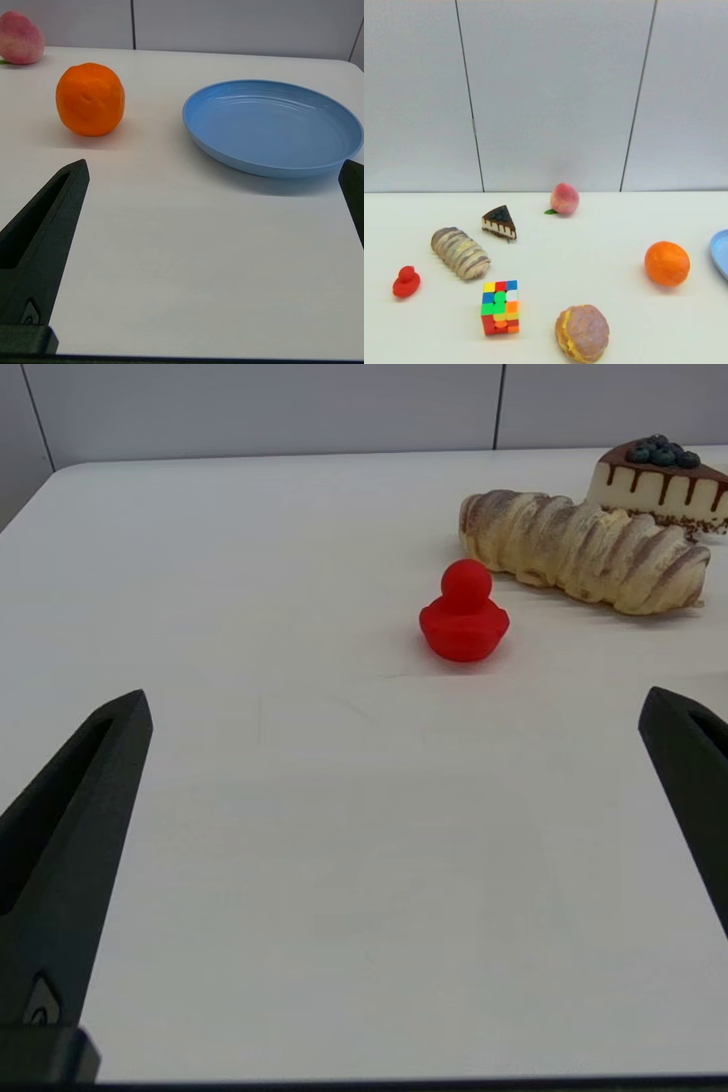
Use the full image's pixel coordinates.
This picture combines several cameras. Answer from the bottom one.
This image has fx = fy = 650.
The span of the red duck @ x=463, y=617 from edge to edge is 4cm.
